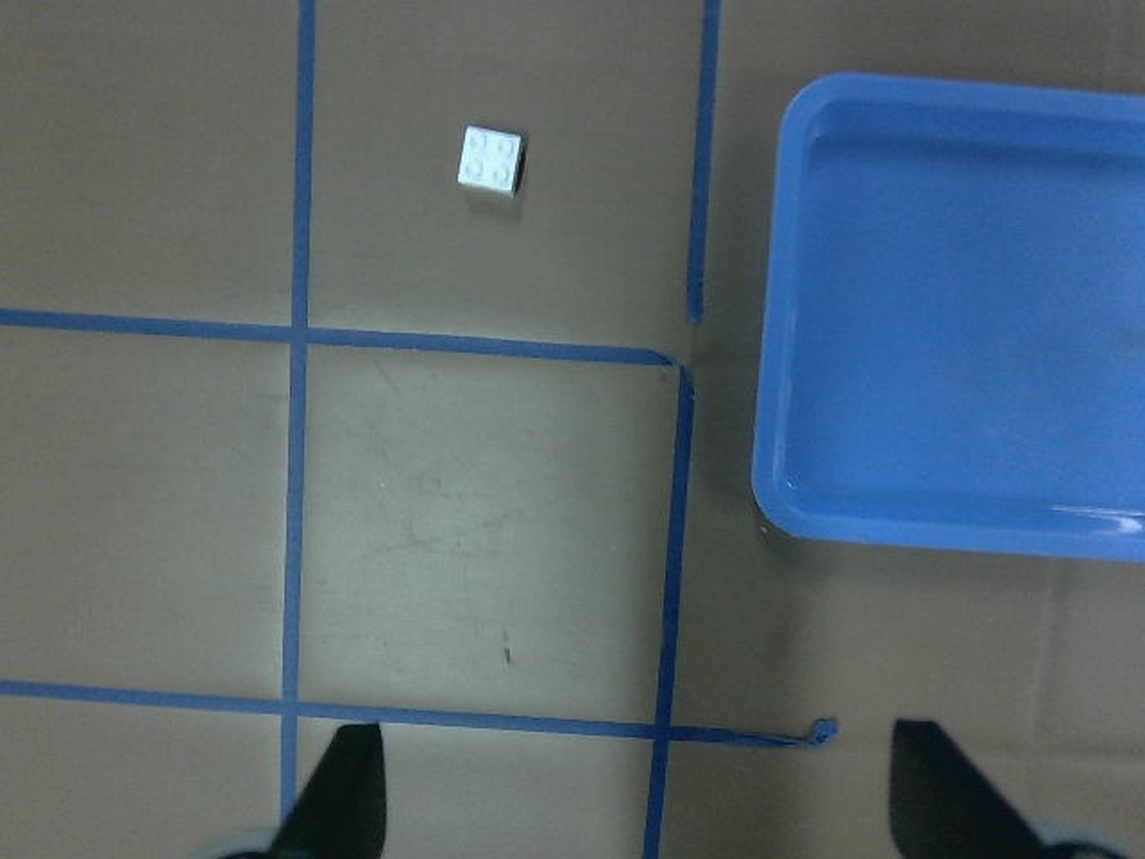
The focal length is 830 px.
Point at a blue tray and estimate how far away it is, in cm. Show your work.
Pixel: (952, 376)
Edge pixels: (946, 545), (979, 85)
Apparent span = sqrt((979 - 946)^2 + (545 - 85)^2) = 461 px
Physical span: about 26.0 cm
Distance from the camera = focal length * physical span / apparent span = 830 * 26.0 / 461 = 46.8 cm
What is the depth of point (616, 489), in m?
0.515
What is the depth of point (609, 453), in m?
0.513
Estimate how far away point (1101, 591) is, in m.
0.523
